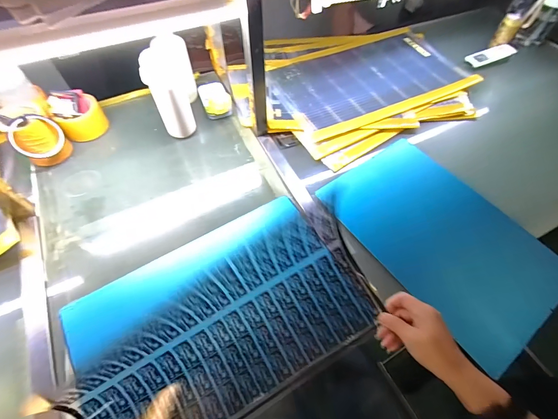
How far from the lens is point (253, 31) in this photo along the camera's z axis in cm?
50.7

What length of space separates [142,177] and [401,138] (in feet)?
2.013

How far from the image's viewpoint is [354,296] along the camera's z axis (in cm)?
45.6

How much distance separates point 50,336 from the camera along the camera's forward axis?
46.5 centimetres

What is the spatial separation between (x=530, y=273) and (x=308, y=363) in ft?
1.734

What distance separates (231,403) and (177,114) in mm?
556

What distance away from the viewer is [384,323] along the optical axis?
428mm

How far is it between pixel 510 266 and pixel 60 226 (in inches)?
37.63

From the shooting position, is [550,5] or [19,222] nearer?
[19,222]

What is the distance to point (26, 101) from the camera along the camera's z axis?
0.638 metres

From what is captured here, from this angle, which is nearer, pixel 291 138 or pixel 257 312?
pixel 257 312

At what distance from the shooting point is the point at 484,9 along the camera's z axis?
0.880 metres

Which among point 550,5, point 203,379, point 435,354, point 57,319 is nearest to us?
point 435,354

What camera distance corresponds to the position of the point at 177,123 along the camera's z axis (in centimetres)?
65.7

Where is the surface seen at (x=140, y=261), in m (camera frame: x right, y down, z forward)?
(-0.260, 0.098, 0.550)

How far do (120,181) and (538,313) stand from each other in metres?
0.927

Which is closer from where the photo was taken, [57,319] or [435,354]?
[435,354]

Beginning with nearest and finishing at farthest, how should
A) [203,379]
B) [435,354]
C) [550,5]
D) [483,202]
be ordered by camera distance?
[435,354] < [203,379] < [483,202] < [550,5]

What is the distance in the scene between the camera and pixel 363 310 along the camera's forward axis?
45.0cm

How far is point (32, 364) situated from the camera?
44.3cm

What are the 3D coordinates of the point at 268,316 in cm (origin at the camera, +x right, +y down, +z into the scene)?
(-1.5, 16.5, 44.2)

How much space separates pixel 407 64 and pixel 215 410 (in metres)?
0.944

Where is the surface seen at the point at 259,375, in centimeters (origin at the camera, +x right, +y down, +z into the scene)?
(-2.8, 24.3, 41.8)
